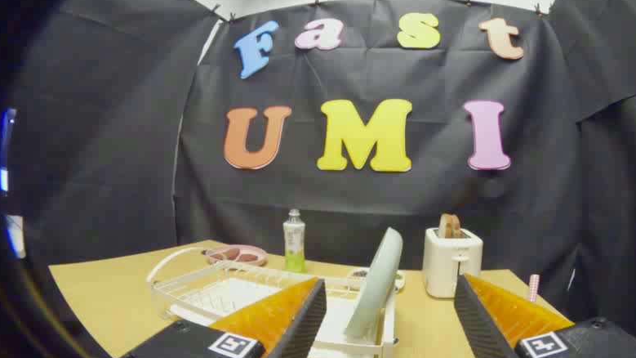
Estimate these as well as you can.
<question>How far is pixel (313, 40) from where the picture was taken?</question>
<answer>1.091 m</answer>
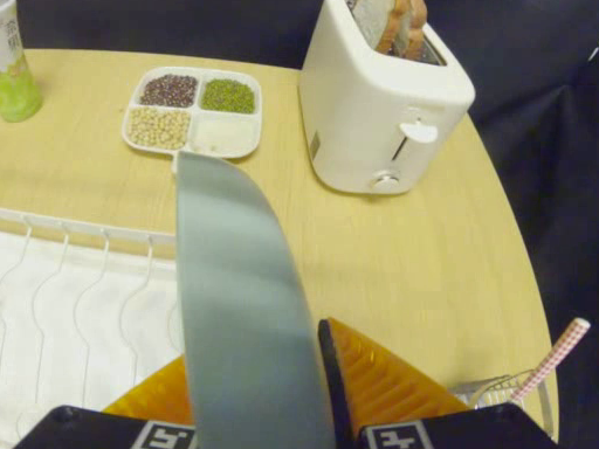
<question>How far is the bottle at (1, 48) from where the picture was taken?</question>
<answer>0.275 m</answer>
